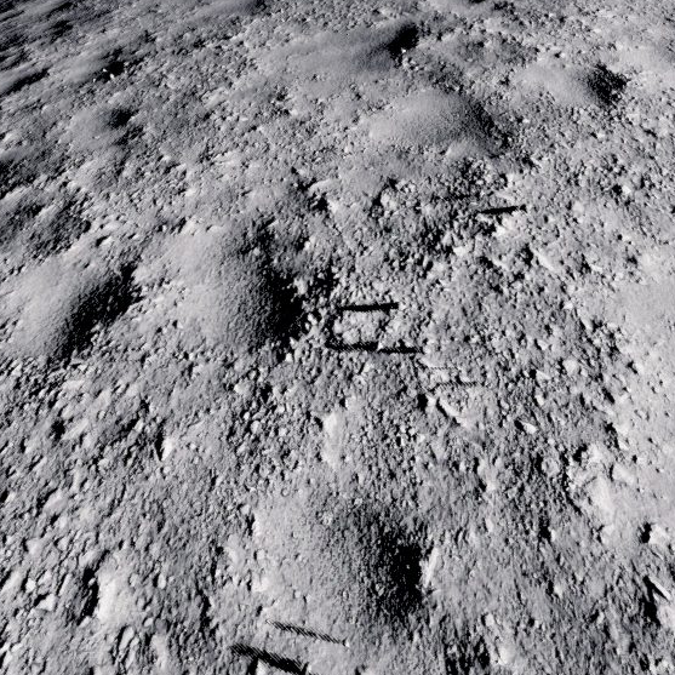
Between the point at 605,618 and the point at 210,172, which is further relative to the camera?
the point at 210,172

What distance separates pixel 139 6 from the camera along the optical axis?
19.3 ft

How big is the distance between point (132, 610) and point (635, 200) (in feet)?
10.9

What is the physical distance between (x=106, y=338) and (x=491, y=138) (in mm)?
2905

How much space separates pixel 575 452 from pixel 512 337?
0.59 metres

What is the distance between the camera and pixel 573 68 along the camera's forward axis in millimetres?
3440

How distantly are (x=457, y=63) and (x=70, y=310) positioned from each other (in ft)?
12.4

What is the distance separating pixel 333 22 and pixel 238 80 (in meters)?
1.61

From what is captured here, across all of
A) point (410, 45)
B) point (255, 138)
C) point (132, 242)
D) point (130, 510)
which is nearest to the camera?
point (130, 510)

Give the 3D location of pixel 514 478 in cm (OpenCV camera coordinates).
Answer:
(70, 56, 153)

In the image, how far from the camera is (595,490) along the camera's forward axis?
149 cm

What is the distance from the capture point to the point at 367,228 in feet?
8.00

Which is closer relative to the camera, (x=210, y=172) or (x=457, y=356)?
(x=457, y=356)

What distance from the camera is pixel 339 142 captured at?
9.91 feet

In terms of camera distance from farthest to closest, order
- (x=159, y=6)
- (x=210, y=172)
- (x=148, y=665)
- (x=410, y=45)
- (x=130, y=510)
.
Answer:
(x=159, y=6)
(x=410, y=45)
(x=210, y=172)
(x=130, y=510)
(x=148, y=665)

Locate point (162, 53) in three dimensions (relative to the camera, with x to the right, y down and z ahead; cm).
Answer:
(-197, -318, 446)

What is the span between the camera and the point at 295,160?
2.92 metres

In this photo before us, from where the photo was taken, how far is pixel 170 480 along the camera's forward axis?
161 centimetres

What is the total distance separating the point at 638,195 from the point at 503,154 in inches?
34.1

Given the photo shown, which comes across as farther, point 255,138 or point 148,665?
point 255,138

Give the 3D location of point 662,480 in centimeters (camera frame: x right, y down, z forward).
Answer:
(125, 56, 150)

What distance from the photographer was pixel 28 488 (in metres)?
1.61

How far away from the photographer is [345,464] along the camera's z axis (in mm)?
1602
